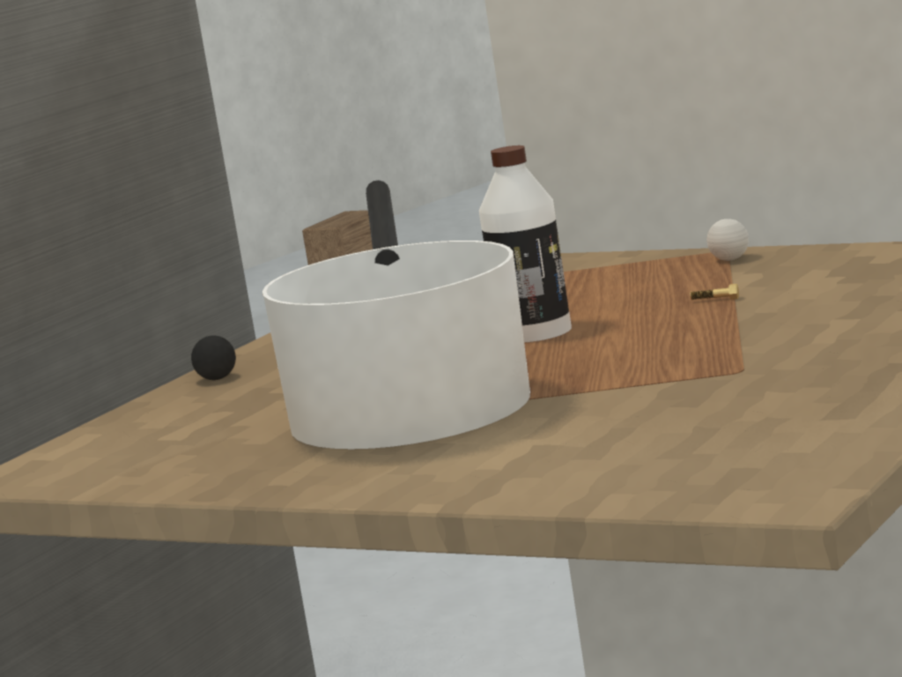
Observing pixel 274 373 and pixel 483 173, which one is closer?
pixel 274 373

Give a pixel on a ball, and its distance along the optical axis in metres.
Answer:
(213, 357), 1.997 metres

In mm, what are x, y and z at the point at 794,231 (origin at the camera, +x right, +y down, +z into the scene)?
(370, -116, 2446)

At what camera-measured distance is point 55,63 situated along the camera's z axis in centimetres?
227.9

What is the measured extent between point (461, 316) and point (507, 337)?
0.186ft

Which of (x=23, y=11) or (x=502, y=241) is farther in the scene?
(x=23, y=11)

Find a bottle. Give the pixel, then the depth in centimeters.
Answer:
[530, 240], 195.4 centimeters

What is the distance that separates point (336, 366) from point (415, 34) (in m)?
4.87

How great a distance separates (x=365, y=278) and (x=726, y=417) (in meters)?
0.37

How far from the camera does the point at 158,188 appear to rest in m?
2.42

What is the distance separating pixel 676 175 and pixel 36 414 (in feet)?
2.46

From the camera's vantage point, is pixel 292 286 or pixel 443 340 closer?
pixel 443 340

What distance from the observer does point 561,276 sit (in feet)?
6.50

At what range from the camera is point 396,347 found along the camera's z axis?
1.70 meters

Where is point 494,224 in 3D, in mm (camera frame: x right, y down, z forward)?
(38, -99, 1957)

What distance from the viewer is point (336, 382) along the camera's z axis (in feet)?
5.64

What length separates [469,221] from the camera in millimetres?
6194

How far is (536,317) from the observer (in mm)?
1969

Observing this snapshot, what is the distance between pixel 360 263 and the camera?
1.88m
